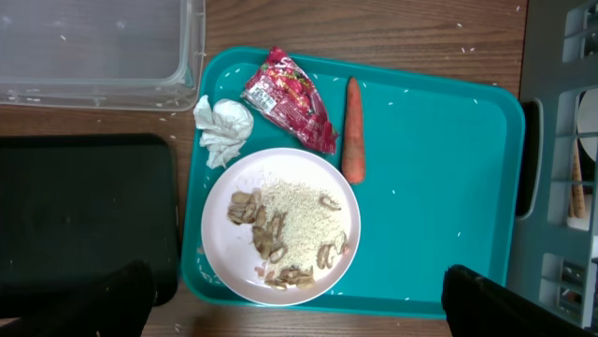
[request] Which of the two gets the smaller horizontal pixel coordinate, the white tissue or the orange carrot?
[reply] the white tissue
[request] If the photo were cut vertically halfway between the white tissue and the orange carrot, would the orange carrot be on the left or right piece?
[reply] right
